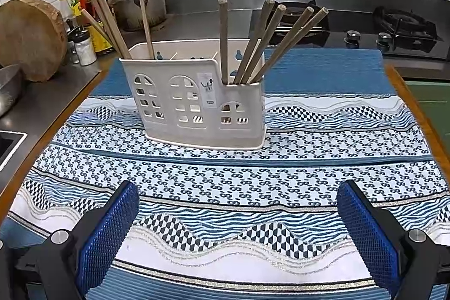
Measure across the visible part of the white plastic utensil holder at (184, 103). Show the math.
Actual span ~ 15.6 cm
Edge pixels: (191, 40), (194, 146)
Apparent span = sqrt((194 - 191)**2 + (146 - 40)**2) = 106 px
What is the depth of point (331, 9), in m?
0.993
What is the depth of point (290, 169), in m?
0.339
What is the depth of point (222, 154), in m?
0.367
